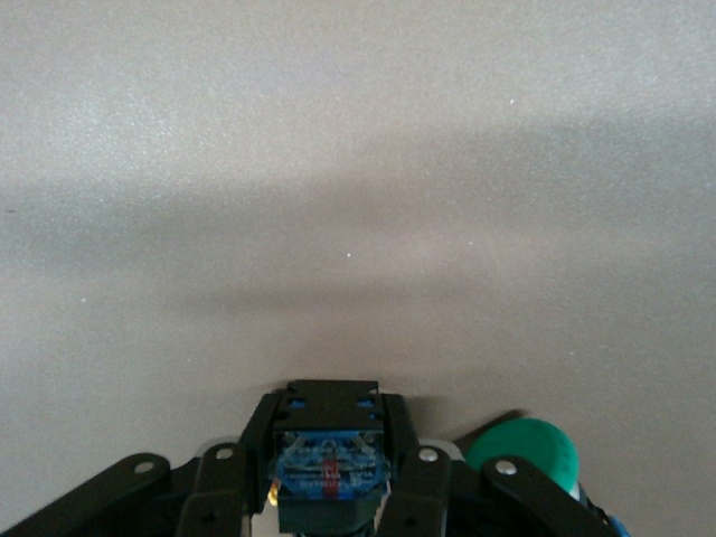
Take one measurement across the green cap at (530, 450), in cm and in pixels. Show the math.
Real size ≈ 3.0 cm
Endpoints: (479, 438), (577, 461)
Apparent size = sqrt((577 - 479)^2 + (461 - 438)^2) = 101 px
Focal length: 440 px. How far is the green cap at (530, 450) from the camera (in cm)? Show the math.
Depth = focal length * real size / apparent size = 440 * 3.0 / 101 = 13.1 cm
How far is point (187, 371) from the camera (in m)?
0.156
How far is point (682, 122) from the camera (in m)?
0.123
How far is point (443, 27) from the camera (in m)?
0.121
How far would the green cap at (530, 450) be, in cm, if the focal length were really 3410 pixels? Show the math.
Depth = focal length * real size / apparent size = 3410 * 3.0 / 101 = 101.3 cm
